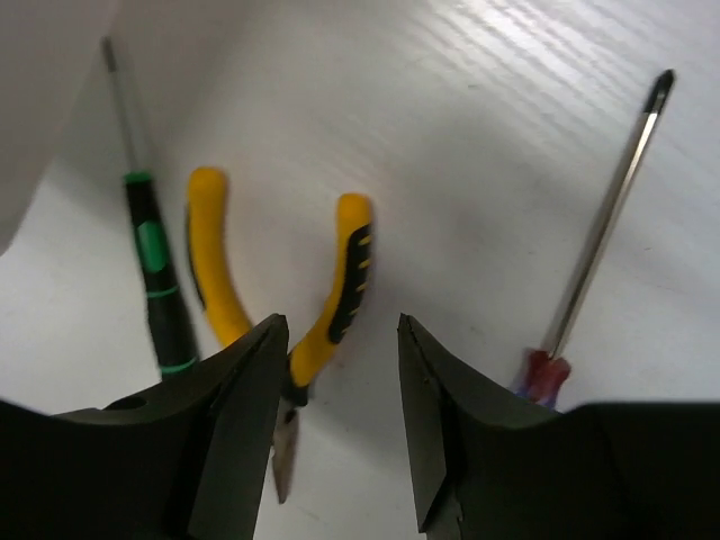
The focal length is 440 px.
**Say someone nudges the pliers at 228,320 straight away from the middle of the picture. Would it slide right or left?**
Left.

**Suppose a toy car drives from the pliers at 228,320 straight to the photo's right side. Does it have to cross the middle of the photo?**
Yes.

